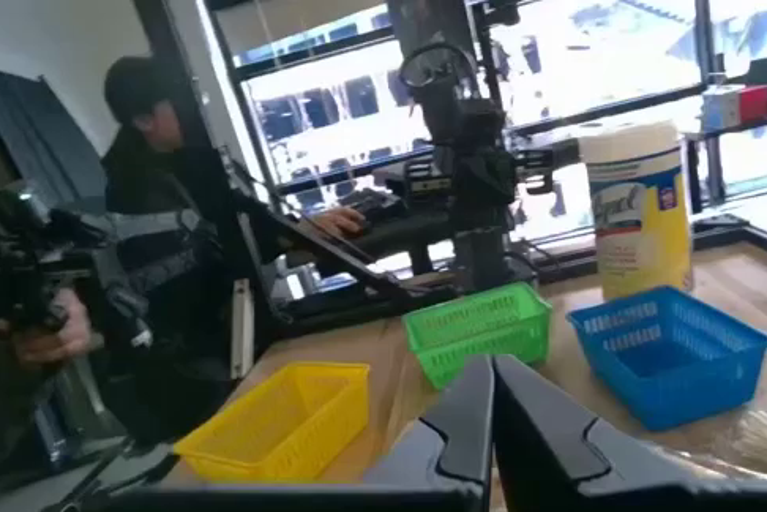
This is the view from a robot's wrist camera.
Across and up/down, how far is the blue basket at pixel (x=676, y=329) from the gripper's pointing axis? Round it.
right 21 centimetres and down 16 centimetres
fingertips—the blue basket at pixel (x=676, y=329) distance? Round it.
~45 centimetres
